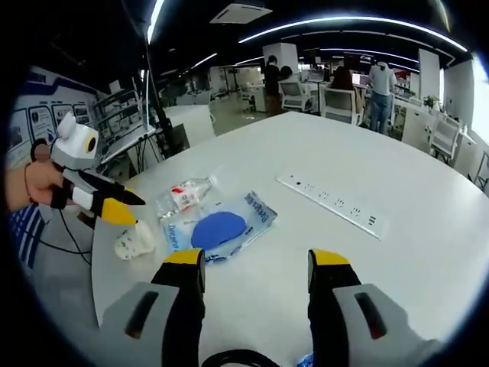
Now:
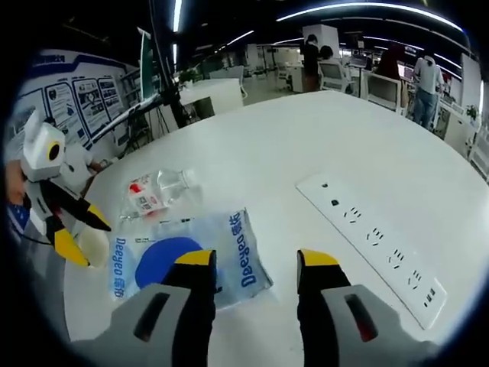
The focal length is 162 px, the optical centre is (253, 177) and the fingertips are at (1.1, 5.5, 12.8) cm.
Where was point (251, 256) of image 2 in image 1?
[263, 207]
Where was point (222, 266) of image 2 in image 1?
[249, 218]
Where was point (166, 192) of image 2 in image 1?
[200, 191]
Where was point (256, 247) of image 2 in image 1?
[264, 203]
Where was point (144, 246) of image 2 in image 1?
[192, 225]
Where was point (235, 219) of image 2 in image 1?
[248, 197]
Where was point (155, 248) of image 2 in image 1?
[203, 222]
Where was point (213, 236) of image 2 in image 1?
[239, 207]
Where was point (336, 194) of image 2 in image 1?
[299, 178]
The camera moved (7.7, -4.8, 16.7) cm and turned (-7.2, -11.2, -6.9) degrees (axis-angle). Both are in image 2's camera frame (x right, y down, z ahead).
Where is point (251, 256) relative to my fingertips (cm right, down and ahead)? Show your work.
Match in image 1: (263, 207)
Lens distortion: too large to triangulate
Depth by eye ≈ 13.7 cm
Right of the camera ≈ -0.2 cm
Down from the camera ≈ 7.3 cm
Offset = (right, down, depth) − fingertips = (-0.2, 7.3, 13.7) − (1.1, 5.5, 12.8) = (-1.3, 1.8, 0.9) cm
Would the fingertips close on that exact spot? maybe
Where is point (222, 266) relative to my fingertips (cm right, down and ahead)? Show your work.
Match in image 1: (249, 218)
Lens distortion: too large to triangulate
Depth by eye ≈ 14.5 cm
Right of the camera ≈ -3.1 cm
Down from the camera ≈ 9.1 cm
Offset = (right, down, depth) − fingertips = (-3.1, 9.1, 14.5) − (1.1, 5.5, 12.8) = (-4.2, 3.6, 1.7) cm
Would the fingertips close on that exact spot? no
